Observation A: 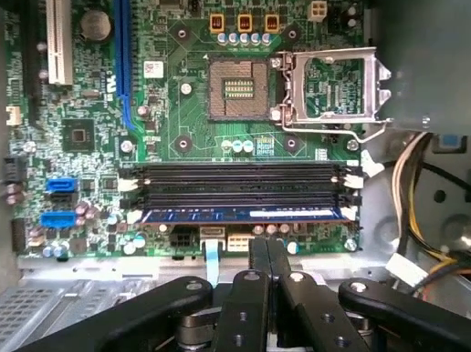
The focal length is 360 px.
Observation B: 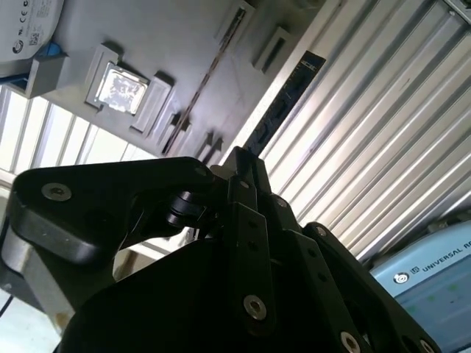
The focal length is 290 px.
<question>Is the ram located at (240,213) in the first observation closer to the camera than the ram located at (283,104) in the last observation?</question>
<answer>nope</answer>
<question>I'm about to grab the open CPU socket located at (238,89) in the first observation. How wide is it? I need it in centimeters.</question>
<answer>4.0 centimeters</answer>
